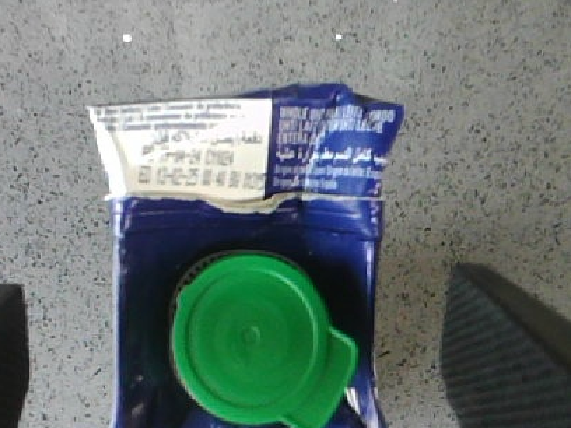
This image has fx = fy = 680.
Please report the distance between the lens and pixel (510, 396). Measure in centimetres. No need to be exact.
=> About 9 centimetres.
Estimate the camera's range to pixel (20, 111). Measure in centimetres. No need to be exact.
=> About 36 centimetres.
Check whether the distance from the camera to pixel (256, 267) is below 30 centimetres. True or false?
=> True.
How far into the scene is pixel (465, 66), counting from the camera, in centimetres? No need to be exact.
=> About 37 centimetres.
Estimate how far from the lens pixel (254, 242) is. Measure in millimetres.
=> About 146 millimetres.
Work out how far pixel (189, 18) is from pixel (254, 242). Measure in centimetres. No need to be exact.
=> About 26 centimetres.
